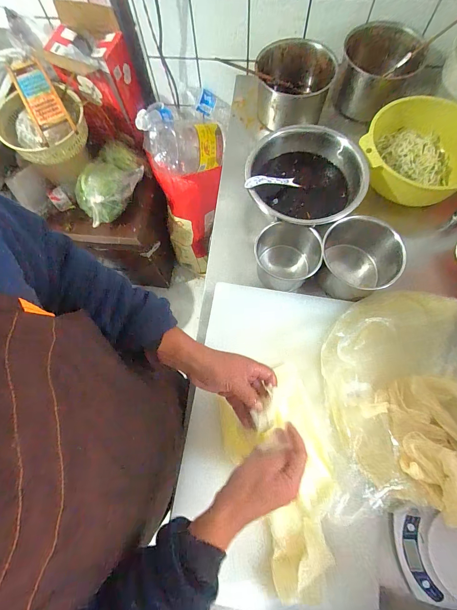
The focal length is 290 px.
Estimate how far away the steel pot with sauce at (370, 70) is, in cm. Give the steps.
Edge pixels: (405, 26), (339, 114)
Physical size ≈ 28.4 cm
Apparent size = √((405 − 339)² + (114 − 26)²) = 110 px
Distance from the camera = focal length × physical size ÷ apparent size = 290 × 28.4 ÷ 110 = 74.9 cm
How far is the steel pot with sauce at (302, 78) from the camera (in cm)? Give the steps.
Edge pixels: (296, 37), (296, 124)
Physical size ≈ 23.2 cm
Apparent size = 124 − 37 = 87 px
Distance from the camera = focal length × physical size ÷ apparent size = 290 × 23.2 ÷ 87 = 77.3 cm
